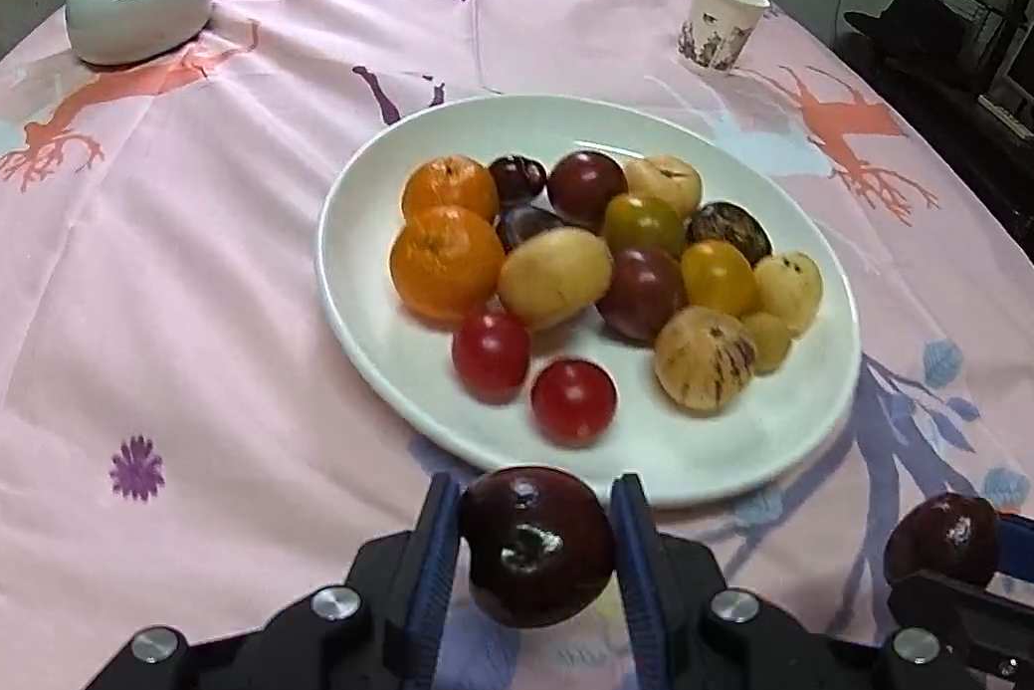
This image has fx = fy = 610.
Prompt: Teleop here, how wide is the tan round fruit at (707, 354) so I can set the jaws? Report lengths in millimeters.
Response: Around 41 mm

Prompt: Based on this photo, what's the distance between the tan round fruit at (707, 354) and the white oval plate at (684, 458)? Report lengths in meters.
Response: Around 0.042 m

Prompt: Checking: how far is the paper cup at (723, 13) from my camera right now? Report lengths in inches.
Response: Around 17.6 in

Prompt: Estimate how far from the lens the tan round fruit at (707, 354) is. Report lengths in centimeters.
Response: Around 22.8 cm

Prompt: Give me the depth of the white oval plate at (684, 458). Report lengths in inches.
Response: Around 9.2 in

